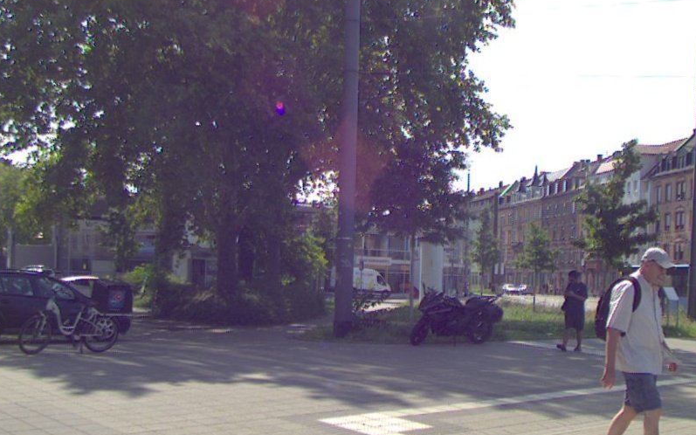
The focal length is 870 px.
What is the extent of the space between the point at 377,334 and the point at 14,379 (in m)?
9.48

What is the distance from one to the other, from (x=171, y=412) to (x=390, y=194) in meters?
12.7

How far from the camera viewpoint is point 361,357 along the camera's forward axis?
1467cm

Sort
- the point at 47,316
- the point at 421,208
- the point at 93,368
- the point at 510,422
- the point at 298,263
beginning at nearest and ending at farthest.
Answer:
the point at 510,422 → the point at 93,368 → the point at 47,316 → the point at 421,208 → the point at 298,263

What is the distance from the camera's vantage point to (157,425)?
27.0 feet

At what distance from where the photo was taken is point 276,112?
2202cm

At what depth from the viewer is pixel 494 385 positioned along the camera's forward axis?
11973 millimetres

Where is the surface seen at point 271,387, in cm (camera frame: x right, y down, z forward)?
(-98, 208, 1087)

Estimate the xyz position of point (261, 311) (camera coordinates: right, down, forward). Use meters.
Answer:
(-2.75, 2.85, 27.11)

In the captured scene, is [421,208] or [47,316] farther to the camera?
[421,208]

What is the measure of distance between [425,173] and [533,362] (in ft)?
28.3

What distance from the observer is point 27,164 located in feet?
105

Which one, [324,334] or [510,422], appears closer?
[510,422]

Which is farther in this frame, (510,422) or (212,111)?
(212,111)

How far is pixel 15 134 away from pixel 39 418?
87.8 feet

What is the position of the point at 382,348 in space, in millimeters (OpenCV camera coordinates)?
(640, 2378, 16197)

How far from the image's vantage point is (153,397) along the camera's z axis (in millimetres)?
9797

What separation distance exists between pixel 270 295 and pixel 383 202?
8277 millimetres

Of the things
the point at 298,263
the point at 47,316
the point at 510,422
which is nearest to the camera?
the point at 510,422

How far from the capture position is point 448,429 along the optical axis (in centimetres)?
876

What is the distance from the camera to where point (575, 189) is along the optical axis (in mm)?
27912

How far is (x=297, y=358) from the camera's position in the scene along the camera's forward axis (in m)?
14.1

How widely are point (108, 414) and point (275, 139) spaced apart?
13902 millimetres
